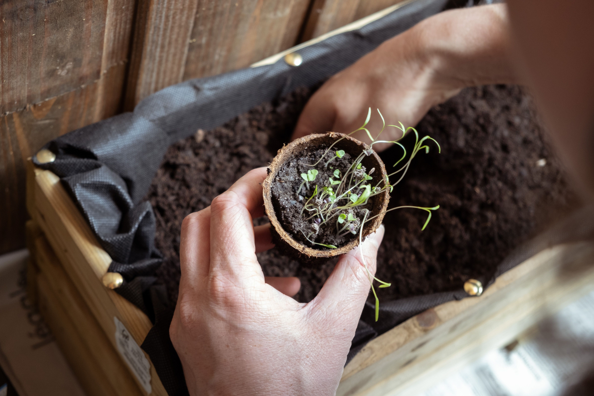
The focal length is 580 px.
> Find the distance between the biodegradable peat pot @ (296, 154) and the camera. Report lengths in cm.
27.2
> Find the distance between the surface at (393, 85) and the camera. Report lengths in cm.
35.2
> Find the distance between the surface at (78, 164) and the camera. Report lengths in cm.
32.7
